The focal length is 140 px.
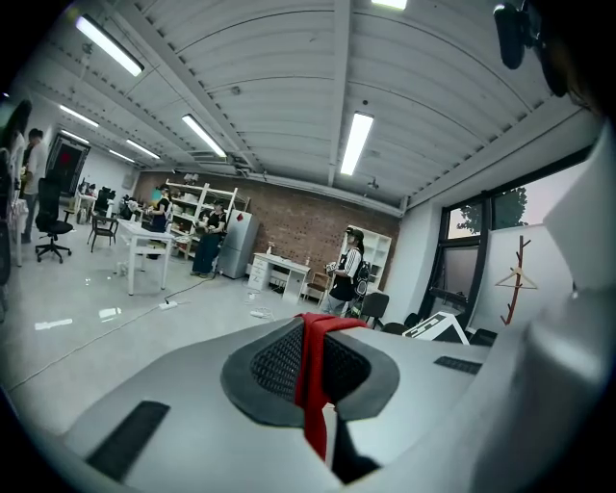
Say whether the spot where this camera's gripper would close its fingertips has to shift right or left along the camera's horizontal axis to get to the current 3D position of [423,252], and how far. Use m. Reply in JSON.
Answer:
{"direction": "right", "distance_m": 1.926}

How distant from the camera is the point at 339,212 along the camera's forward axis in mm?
3165

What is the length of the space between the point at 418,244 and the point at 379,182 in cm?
136.7

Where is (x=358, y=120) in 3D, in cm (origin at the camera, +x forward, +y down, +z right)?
(106.0, -123.0, 53.4)

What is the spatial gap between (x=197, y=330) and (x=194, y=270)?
160.3 centimetres

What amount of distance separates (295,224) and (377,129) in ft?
7.825

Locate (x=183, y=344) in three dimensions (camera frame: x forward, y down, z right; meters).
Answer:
(0.905, 0.822, -1.031)

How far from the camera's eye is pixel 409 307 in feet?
6.190

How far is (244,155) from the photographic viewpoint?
261.1 cm

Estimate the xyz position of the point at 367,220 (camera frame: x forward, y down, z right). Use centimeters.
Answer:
(309.3, -65.0, 146.9)

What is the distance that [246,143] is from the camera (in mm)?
2445

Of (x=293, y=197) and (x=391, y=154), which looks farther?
(x=293, y=197)

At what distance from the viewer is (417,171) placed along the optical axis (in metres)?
1.770

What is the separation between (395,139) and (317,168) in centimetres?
167.2

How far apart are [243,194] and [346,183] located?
254.3 cm

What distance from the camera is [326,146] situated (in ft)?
6.796

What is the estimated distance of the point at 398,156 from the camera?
1.661 metres

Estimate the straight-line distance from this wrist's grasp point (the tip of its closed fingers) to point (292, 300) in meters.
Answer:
2.878

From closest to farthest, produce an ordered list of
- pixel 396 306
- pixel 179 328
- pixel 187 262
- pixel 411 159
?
pixel 179 328 → pixel 411 159 → pixel 396 306 → pixel 187 262

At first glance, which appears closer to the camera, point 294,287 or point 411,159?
point 411,159

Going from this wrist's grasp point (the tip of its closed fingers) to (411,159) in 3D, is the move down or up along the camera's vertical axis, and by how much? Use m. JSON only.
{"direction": "up", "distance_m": 1.359}

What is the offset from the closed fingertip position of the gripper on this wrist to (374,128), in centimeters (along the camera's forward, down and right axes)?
(126.4, -155.7, 88.9)

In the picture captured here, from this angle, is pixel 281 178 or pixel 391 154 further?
pixel 281 178

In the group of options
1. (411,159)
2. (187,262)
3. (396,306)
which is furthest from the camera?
(187,262)

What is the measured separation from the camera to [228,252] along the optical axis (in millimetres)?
2869

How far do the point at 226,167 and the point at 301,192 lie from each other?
198.7 cm

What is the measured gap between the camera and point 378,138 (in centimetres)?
149.9
